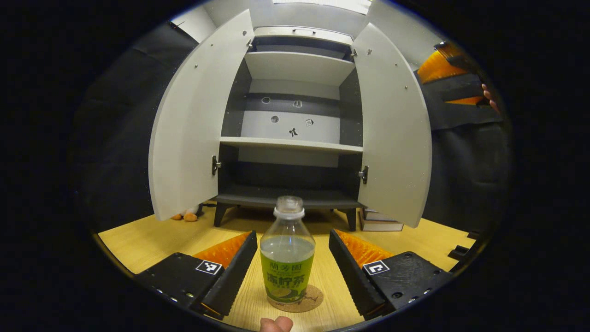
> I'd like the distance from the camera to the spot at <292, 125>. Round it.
roughly 68 cm
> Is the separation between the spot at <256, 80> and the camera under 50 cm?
no
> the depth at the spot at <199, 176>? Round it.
roughly 30 cm
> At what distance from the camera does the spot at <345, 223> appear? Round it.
roughly 55 cm
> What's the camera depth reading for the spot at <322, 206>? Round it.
roughly 42 cm
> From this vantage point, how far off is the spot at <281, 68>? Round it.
roughly 54 cm
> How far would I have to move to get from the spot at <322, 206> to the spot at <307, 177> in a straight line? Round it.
roughly 27 cm
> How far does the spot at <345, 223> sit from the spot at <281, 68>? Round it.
roughly 84 cm
